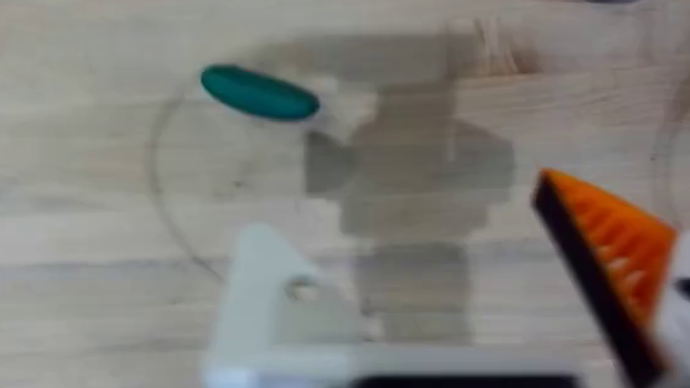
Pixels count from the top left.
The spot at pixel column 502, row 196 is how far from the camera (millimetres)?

Approximately 380 millimetres

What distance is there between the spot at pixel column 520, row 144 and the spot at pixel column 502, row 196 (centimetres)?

Approximately 4.6 centimetres

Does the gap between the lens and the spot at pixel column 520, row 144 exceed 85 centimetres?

No

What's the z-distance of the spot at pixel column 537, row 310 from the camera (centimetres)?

Approximately 38.9 centimetres

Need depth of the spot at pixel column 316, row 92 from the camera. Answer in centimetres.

Approximately 37.4 centimetres

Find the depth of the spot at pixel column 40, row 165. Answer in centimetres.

Approximately 38.1 centimetres

